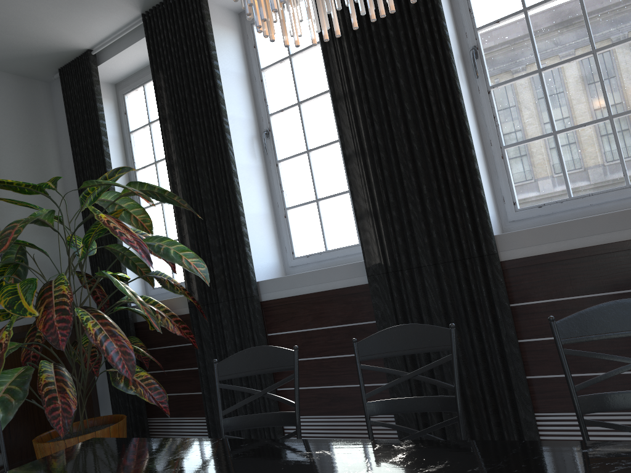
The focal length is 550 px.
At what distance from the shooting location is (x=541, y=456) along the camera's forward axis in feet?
3.95

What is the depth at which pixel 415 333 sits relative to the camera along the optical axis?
1.88m

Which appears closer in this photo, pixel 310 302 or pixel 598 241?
pixel 598 241

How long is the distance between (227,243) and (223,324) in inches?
20.8

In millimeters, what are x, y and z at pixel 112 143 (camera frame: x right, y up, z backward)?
(-1773, 619, -4769)

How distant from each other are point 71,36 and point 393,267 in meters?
3.07

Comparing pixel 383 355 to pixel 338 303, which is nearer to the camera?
pixel 383 355

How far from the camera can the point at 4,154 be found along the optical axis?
173 inches

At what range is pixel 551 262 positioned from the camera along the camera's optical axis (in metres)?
2.54

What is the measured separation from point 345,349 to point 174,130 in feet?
6.38

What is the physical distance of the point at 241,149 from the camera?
377cm

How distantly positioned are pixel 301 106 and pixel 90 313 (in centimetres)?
189

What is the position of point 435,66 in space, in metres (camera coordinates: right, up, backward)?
(0.61, 0.75, -2.77)

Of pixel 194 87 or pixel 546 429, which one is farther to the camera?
pixel 194 87

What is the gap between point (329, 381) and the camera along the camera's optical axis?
10.7ft

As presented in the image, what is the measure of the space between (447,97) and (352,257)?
4.04 feet

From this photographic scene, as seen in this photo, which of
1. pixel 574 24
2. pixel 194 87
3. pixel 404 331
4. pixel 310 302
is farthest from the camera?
pixel 194 87

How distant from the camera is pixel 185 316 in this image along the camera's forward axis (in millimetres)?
3934

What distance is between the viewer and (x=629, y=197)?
2660 mm

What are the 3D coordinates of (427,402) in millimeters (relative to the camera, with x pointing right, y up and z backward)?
(371, -623, -1810)

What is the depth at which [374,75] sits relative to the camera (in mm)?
2972

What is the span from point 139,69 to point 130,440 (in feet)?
11.4

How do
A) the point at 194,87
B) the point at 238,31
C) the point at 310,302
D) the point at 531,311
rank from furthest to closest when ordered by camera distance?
1. the point at 238,31
2. the point at 194,87
3. the point at 310,302
4. the point at 531,311
